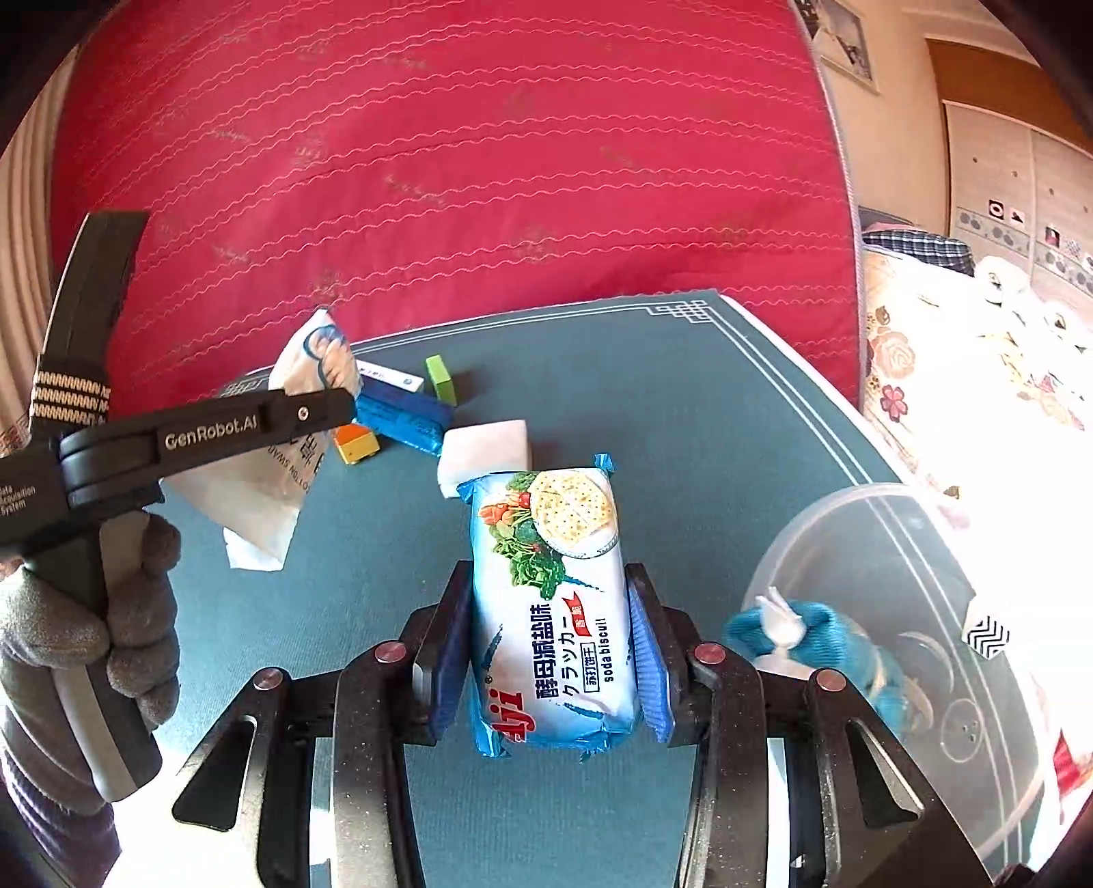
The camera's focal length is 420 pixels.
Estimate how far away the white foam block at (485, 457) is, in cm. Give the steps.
True span: about 6.3 cm
Edge pixels: (438, 465), (529, 450)
Span in pixels = sqrt((529 - 438)^2 + (465 - 450)^2) = 92 px
Distance from the camera = focal length * true span / span in pixels = 420 * 6.3 / 92 = 28.8 cm
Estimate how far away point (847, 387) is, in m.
0.66
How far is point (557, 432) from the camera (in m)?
0.33
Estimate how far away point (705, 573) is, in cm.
21.3
